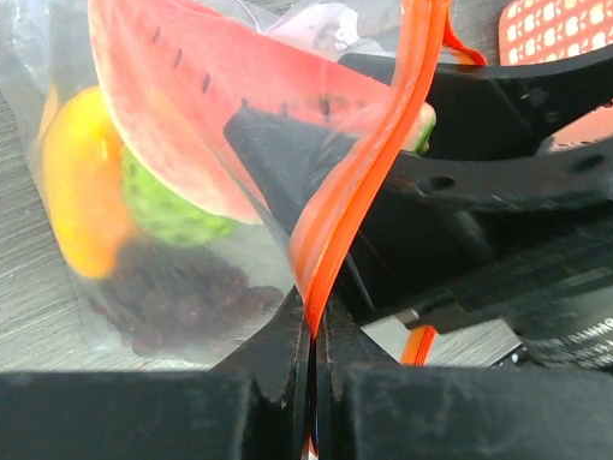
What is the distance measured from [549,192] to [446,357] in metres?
0.384

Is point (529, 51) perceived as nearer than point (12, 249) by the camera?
No

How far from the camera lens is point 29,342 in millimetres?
312

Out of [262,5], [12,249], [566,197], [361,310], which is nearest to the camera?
[566,197]

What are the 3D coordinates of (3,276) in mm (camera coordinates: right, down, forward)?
(-197, 30, 307)

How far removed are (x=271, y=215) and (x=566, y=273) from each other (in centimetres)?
8.7

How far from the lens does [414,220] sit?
125 mm

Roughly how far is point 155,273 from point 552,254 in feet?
0.901

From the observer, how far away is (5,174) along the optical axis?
309 mm

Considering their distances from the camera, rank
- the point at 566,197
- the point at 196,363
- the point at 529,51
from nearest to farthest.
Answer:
1. the point at 566,197
2. the point at 196,363
3. the point at 529,51

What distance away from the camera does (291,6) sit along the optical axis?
391 millimetres

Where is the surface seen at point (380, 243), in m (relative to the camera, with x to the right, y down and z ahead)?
(0.022, 0.004, 0.138)

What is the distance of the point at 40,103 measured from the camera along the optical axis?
31.6cm

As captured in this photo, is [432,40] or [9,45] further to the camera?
[9,45]

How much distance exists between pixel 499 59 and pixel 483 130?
346 millimetres

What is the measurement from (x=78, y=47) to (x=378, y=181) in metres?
0.291

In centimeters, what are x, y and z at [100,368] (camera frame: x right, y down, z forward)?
(-14.3, 9.6, 32.8)

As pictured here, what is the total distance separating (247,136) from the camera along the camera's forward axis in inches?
6.06

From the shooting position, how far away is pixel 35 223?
31.5 cm

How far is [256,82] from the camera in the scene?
0.159 meters

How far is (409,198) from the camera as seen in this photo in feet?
0.390

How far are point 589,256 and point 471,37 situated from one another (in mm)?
428

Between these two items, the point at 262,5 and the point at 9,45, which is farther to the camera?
the point at 262,5
